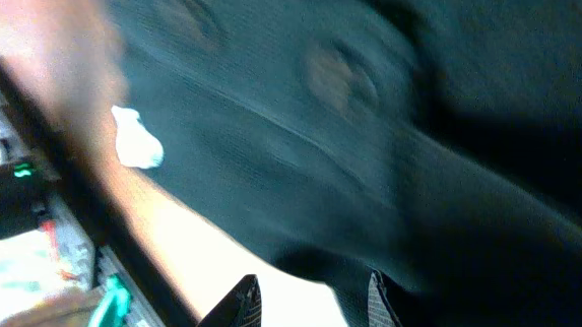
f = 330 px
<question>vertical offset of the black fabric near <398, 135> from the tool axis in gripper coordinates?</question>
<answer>The gripper should go 3.9 cm up.</answer>
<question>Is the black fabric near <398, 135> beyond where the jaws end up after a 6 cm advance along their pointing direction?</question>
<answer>no</answer>
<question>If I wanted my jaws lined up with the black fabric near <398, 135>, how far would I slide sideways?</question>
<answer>I'd say 2.8 cm to the right.</answer>
